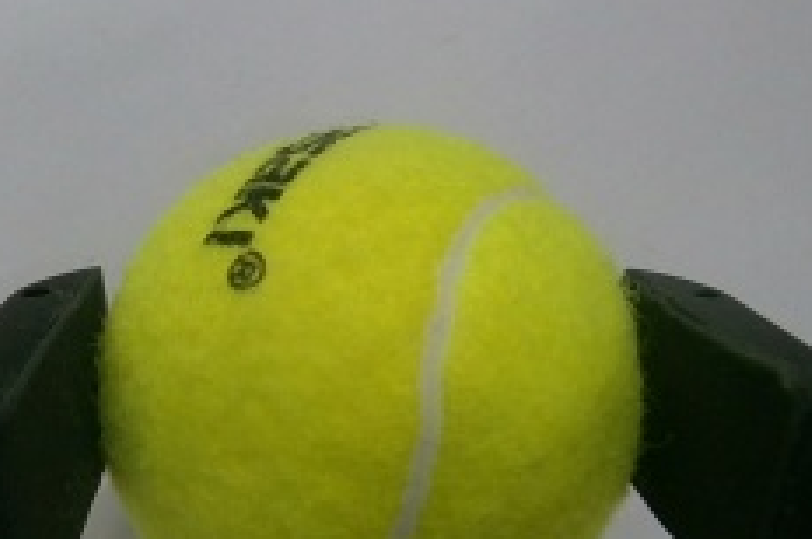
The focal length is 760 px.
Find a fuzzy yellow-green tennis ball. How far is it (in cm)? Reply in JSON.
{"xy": [369, 369], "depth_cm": 7.7}
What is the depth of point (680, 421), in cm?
9.4
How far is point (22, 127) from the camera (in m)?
0.15
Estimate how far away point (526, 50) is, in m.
0.17
